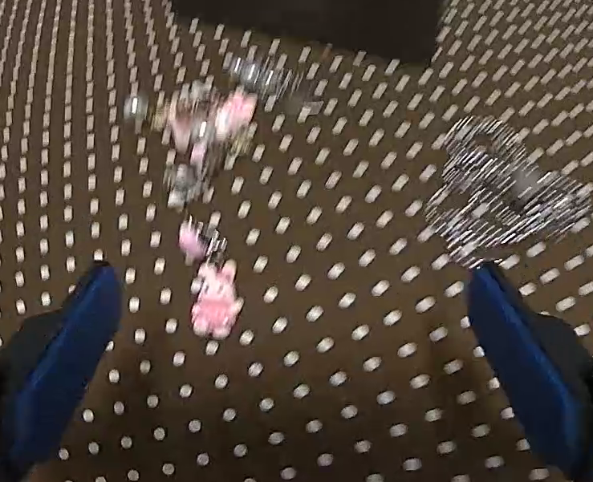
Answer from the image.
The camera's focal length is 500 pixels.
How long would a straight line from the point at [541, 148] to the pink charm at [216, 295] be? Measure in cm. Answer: 14.4cm
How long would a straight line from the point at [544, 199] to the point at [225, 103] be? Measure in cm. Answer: 13.9cm
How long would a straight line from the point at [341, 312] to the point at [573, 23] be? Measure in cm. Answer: 20.8cm
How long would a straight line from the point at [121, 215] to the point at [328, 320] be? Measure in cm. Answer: 9.1cm
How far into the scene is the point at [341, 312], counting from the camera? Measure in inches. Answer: 6.5in
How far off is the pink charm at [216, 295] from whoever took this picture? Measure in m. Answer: 0.171m
